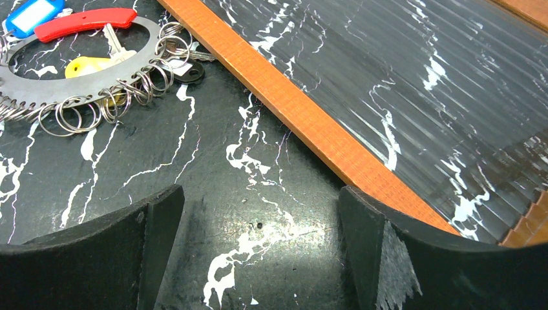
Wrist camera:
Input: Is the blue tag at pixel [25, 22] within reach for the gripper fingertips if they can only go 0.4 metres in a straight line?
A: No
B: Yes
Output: B
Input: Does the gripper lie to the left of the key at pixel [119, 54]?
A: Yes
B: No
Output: B
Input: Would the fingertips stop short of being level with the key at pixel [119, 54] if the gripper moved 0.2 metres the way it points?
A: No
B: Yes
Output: A
